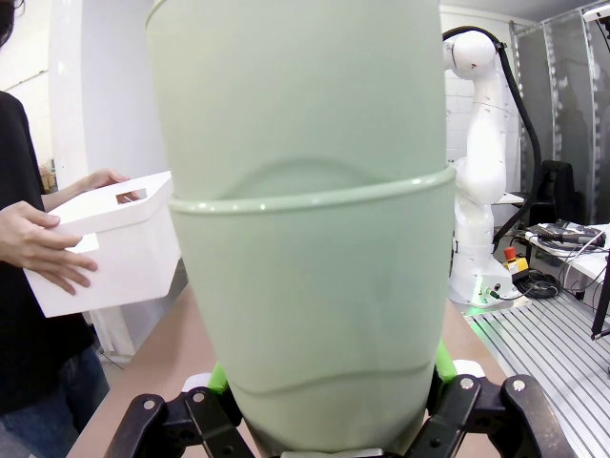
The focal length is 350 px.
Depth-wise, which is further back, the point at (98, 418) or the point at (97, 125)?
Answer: the point at (97, 125)
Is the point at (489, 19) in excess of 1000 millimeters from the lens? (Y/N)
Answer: Y
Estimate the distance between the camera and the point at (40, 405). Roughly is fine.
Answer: 480 millimeters
